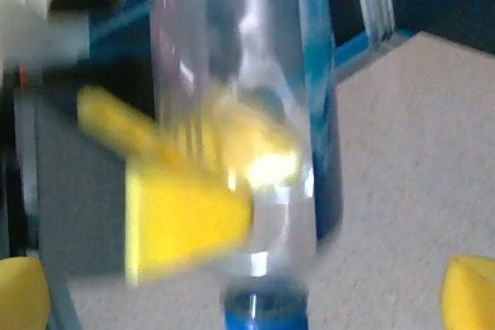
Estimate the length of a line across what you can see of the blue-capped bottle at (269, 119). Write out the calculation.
Actual span ≈ 5.1 cm
Edges: (168, 129), (335, 114)
Apparent span = √((335 - 168)² + (129 - 114)²) = 168 px
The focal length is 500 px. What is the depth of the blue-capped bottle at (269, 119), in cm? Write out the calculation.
Depth = focal length × actual span / apparent span = 500 × 5.1 / 168 = 15.2 cm
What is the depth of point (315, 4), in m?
0.142
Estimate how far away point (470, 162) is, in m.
0.622
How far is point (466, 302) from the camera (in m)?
0.084
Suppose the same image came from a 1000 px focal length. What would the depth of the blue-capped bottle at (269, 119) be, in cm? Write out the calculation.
Depth = focal length × actual span / apparent span = 1000 × 5.1 / 168 = 30.4 cm
